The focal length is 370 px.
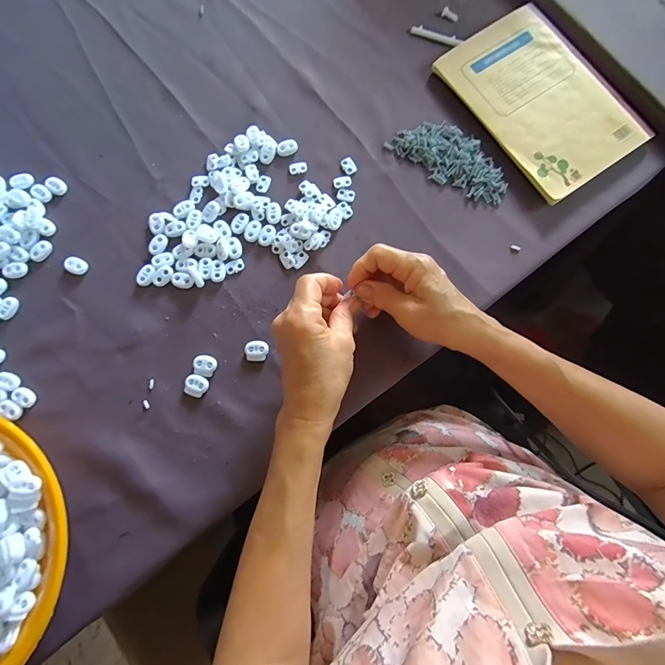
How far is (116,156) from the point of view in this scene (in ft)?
1.33

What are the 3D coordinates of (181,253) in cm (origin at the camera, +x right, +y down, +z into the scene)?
(-15.4, -8.0, 37.6)

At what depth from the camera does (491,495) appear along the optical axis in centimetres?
26.6

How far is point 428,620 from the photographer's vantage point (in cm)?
20.3

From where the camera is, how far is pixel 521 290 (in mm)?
763

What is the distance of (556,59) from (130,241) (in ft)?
1.67

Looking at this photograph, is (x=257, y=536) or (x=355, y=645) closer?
(x=355, y=645)

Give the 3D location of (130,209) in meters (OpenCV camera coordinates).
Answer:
(-0.213, -0.130, 0.390)

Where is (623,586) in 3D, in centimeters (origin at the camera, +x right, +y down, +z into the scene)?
(14.9, 13.0, 18.9)

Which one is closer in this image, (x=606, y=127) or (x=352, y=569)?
(x=352, y=569)

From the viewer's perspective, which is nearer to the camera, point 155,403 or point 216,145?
point 155,403

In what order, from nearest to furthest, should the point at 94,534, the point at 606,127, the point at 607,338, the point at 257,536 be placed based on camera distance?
1. the point at 257,536
2. the point at 94,534
3. the point at 606,127
4. the point at 607,338

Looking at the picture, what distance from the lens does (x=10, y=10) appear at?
43.5 cm

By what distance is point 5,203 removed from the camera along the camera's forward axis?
1.263ft

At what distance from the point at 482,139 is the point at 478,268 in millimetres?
147

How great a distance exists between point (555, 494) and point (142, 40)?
62.7 cm

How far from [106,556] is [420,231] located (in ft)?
1.40

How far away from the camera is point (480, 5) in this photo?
0.45 m

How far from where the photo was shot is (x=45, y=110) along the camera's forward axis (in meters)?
0.41

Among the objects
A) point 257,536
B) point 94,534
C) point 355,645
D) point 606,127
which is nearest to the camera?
point 355,645

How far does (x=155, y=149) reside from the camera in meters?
0.41

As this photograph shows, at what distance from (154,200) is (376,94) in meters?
0.27

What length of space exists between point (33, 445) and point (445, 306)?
0.36 m
